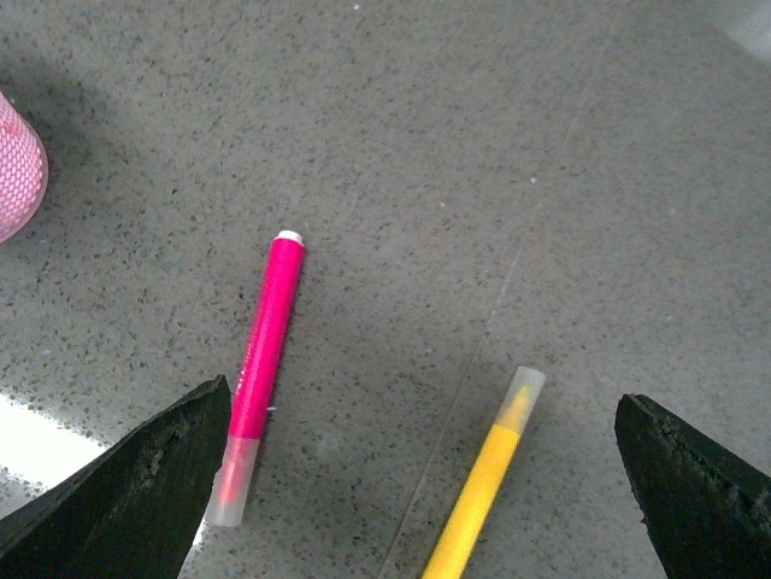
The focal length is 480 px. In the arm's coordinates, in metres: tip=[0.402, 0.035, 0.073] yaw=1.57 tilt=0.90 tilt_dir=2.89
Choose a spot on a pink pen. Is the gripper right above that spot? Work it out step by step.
Pink pen: at (284, 259)
Where the gripper would land: (316, 433)
Error right in the image ≈ -0.022 m
Error up in the image ≈ 0.075 m
Image right, in the arm's axes = (cos(yaw), sin(yaw)) = (cos(1.57), sin(1.57)) = (0.001, 1.000)
Image up, in the arm's axes = (-sin(yaw), cos(yaw)) = (-1.000, 0.001)
Move = error right × image right + error up × image up = -0.022 × (0.001, 1.000) + 0.075 × (-1.000, 0.001) = (-0.075, -0.022) m
Target = tip + move = (0.402, 0.035) + (-0.075, -0.022) = (0.327, 0.013) m
Distance to move = √((-0.075)² + (-0.022)²) = 0.078 m
Lined up (within 0.02 m)? 0.078 ≥ 0.02, so no
